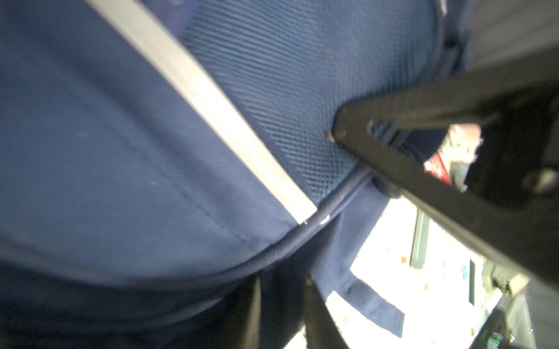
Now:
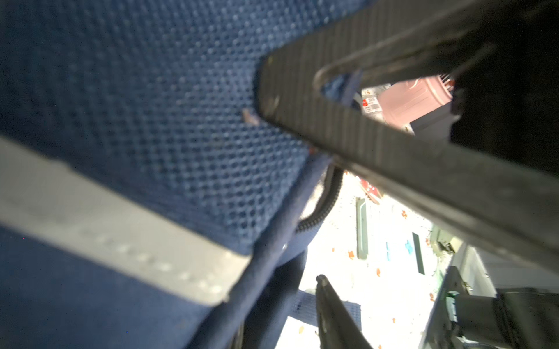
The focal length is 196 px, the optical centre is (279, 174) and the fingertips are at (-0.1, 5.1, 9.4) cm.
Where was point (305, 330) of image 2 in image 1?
[351, 319]
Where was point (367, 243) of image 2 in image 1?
[425, 254]
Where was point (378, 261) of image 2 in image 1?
[430, 276]
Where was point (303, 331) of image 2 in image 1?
[348, 319]
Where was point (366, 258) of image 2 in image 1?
[421, 267]
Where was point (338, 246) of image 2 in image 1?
[393, 247]
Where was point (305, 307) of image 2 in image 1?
[356, 293]
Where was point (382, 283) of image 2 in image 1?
[429, 299]
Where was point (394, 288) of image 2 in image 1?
[440, 308]
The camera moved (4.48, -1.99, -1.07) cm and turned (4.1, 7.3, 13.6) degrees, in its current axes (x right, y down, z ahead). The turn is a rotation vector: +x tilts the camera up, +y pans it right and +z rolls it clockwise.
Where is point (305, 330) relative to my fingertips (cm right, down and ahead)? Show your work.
Same point in image 1: (351, 319)
Lens distortion: small
With the camera's turn undone = (351, 319) rotated by (-4.1, -7.3, -13.6) degrees = (360, 315)
Parallax in x = 360 - 305 = 55 px
Pixels from centre = 360 - 279 = 81 px
Depth = (focal length × move right - pixels from centre × move ahead) / parallax = (196 × 4.48 - 81 × (-1.07)) / 55 = (878.08 - (-86.67)) / 55 = 964.75 / 55 = 17.5 cm
Right of the camera ≈ 2.4 cm
Down from the camera ≈ 13.1 cm
From the fingertips = (right, down, depth) - fingertips = (2.4, 13.1, 17.5) - (-0.1, 5.1, 9.4) = (2.5, 8.0, 8.1) cm
Would closing now pinch that exact spot? no
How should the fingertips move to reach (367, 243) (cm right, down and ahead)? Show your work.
Same point in image 1: (425, 254)
Lens distortion: small
With the camera's turn undone = (425, 254) rotated by (-4.1, -7.3, -13.6) degrees = (407, 231)
Parallax in x = 407 - 367 = 40 px
Pixels from centre = 407 - 279 = 128 px
Depth = (focal length × move right - pixels from centre × move ahead) / parallax = (196 × 4.48 - 128 × (-1.07)) / 40 = (878.08 - (-136.96)) / 40 = 1015.04 / 40 = 25.4 cm
Right of the camera ≈ 11.5 cm
Down from the camera ≈ 8.5 cm
From the fingertips = (right, down, depth) - fingertips = (11.5, 8.5, 25.4) - (-0.1, 5.1, 9.4) = (11.6, 3.4, 16.0) cm
Would closing now pinch that exact spot? no
